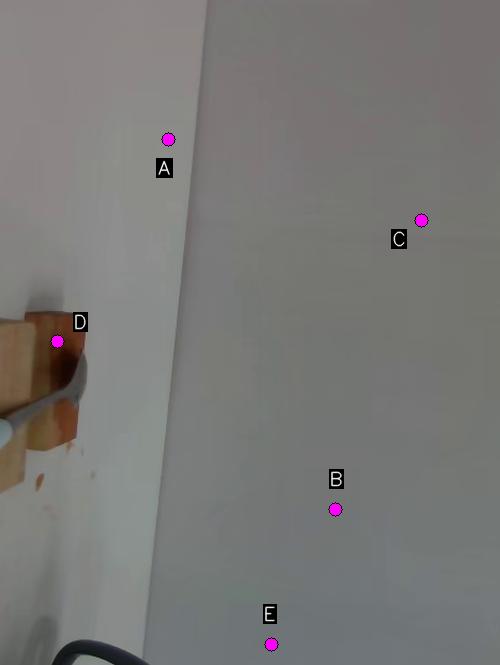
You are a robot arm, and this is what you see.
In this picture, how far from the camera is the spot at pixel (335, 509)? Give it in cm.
48.7 centimetres.
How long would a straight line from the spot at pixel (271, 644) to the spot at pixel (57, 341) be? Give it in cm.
33.0 centimetres.
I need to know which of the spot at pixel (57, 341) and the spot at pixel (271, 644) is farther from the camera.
The spot at pixel (271, 644).
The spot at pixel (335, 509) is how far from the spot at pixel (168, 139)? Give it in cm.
29.2 centimetres.
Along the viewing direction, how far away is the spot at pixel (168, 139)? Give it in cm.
44.9 centimetres.
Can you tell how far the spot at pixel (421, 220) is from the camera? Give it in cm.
47.0 centimetres.
